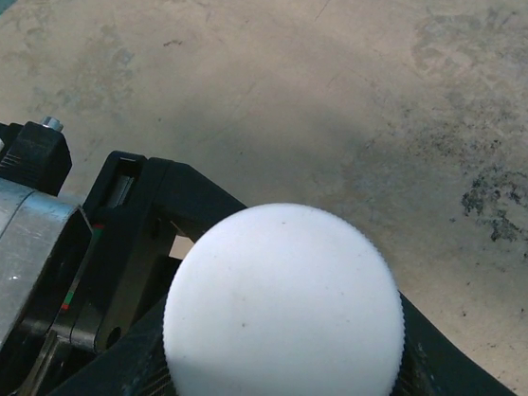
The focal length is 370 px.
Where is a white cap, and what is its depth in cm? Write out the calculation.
Position in the image: (284, 306)
Endpoints: (168, 299), (399, 299)
Apparent size = 399 - 168 = 231 px
Real size ≈ 4.0 cm
Distance = focal length * real size / apparent size = 370 * 4.0 / 231 = 6.4 cm
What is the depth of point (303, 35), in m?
0.370
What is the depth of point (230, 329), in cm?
6.2
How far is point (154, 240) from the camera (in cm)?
14.3
